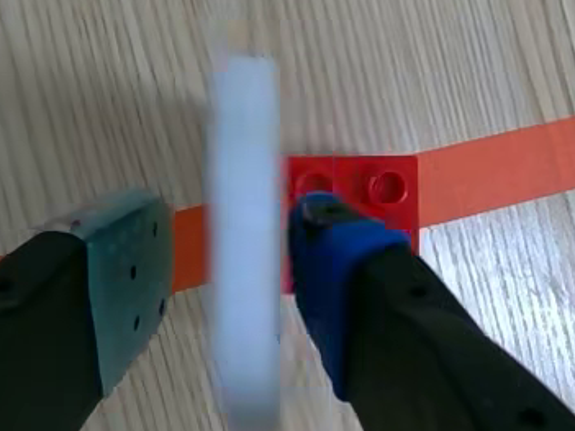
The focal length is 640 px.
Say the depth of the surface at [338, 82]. Around 18.1 centimeters.
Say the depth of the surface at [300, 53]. Around 17.9 centimeters.
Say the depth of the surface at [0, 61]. Around 16.7 centimeters.
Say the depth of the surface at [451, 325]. Around 8.1 centimeters.
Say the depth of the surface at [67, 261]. Around 9.4 centimeters.
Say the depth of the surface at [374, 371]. Around 9.6 centimeters.
